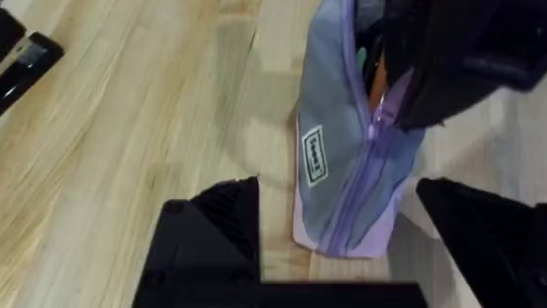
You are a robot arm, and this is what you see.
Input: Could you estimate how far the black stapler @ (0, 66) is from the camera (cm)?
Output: 33.8
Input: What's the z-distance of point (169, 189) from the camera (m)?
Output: 0.303
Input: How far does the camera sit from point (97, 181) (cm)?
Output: 31.0
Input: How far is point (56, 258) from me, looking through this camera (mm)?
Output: 283
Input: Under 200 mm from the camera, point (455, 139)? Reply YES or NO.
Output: NO
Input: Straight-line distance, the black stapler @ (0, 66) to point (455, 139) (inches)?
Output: 17.2
